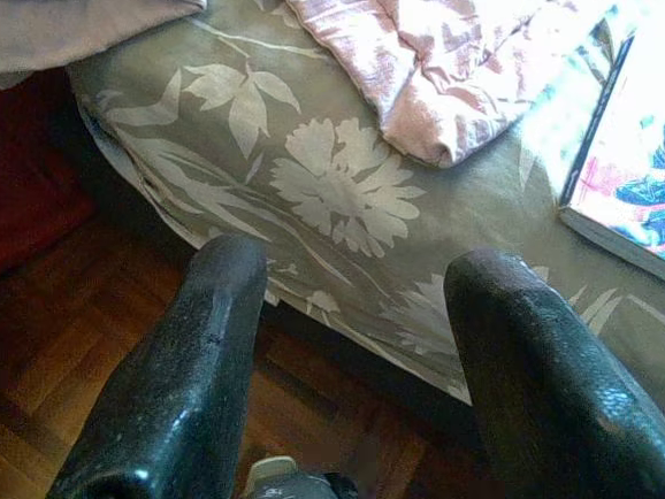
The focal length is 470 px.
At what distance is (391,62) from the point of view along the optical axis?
0.970 ft

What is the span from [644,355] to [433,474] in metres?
0.383

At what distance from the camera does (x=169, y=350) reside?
0.062 meters

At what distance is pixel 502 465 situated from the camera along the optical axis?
0.251 feet

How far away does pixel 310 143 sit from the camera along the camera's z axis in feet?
1.017

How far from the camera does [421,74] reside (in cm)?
29.8

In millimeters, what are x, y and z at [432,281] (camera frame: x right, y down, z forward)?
(69, 22, 324)

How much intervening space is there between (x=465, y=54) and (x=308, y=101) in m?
0.107

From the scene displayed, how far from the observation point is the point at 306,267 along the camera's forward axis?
1.348 ft

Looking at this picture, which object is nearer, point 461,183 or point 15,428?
point 461,183

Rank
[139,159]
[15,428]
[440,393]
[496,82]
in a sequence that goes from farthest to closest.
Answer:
[15,428] > [440,393] > [139,159] > [496,82]

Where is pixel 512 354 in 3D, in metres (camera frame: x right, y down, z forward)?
(0.028, 0.016, 0.072)

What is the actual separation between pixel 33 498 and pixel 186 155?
0.465 m

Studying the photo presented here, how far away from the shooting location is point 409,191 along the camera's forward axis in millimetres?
302

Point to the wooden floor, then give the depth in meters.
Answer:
(35, 369), 0.600 meters

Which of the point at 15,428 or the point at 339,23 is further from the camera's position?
the point at 15,428

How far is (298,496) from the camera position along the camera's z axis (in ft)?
0.898

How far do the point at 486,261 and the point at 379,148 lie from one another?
0.223m
